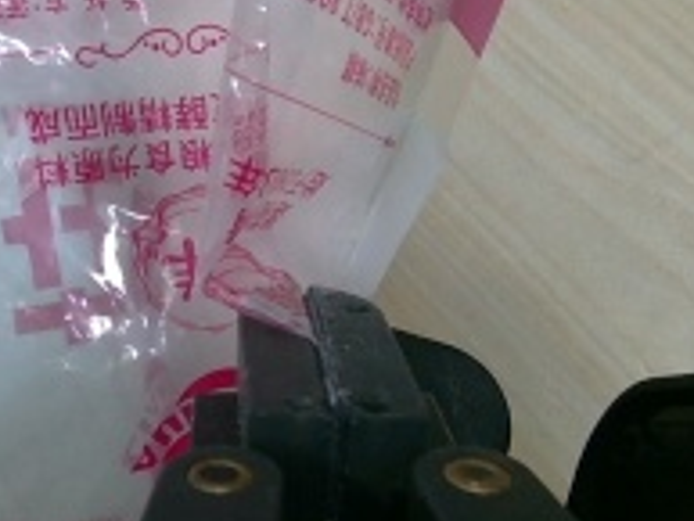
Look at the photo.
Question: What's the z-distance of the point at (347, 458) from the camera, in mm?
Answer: 82 mm

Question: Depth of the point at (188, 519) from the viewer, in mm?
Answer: 65 mm

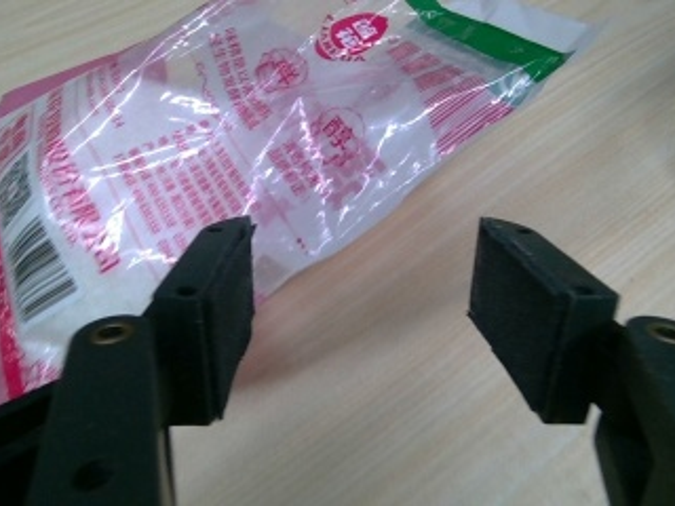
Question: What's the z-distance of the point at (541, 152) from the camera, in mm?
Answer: 211 mm

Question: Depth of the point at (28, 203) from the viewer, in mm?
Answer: 150 mm

